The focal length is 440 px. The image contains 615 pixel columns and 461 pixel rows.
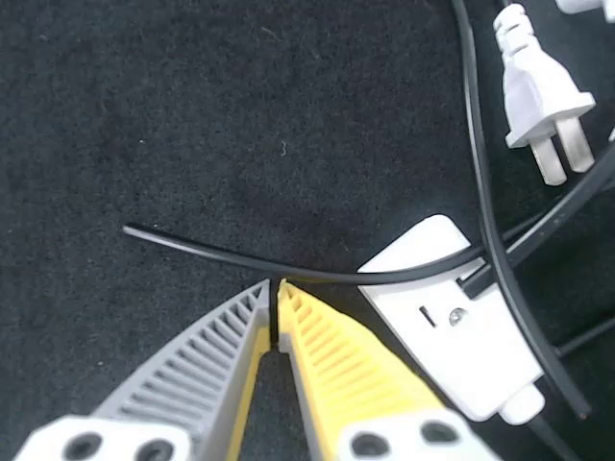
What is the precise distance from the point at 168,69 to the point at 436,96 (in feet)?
0.279

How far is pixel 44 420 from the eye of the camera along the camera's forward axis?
0.134 meters

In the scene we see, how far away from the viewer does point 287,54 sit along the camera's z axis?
0.139 m

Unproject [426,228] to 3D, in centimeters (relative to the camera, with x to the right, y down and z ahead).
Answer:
(3.5, 0.1, 11.7)

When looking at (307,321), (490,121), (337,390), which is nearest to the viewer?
(337,390)

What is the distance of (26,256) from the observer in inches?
5.45

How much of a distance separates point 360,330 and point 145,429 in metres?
0.052

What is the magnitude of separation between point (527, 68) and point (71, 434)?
0.440ft

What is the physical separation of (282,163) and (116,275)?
6.2 cm

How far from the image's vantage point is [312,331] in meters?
0.106

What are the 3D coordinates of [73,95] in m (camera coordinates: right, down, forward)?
(-0.072, -0.042, 0.142)

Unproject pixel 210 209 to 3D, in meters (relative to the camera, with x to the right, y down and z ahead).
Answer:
(-0.027, -0.005, 0.136)

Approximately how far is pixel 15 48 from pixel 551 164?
172mm

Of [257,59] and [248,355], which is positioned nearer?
[248,355]

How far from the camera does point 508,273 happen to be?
4.32 inches

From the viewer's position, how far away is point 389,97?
13.7 centimetres

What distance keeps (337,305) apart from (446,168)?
2.10 inches

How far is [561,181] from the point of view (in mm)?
129

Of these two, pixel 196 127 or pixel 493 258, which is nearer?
pixel 493 258

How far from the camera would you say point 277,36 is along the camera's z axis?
0.459 feet

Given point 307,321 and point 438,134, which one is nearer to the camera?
point 307,321

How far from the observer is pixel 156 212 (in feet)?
0.450

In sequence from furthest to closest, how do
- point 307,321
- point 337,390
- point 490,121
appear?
point 490,121
point 307,321
point 337,390
